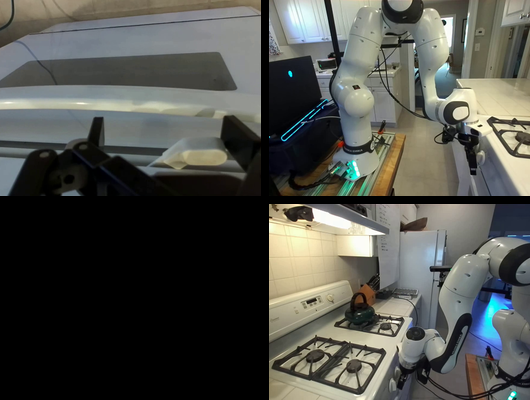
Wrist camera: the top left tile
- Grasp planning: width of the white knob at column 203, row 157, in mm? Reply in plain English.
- The breadth of the white knob at column 203, row 157 is about 20 millimetres.
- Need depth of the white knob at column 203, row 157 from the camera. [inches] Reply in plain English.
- The depth of the white knob at column 203, row 157 is 6.2 inches.
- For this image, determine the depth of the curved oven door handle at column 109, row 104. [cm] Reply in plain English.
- The distance from the camera to the curved oven door handle at column 109, row 104 is 20.4 centimetres.
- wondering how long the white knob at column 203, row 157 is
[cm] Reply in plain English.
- The true length of the white knob at column 203, row 157, not its pixel size, is 5.0 centimetres.
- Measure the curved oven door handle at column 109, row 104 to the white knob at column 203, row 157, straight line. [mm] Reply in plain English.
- The straight-line distance between the curved oven door handle at column 109, row 104 and the white knob at column 203, row 157 is 92 millimetres.
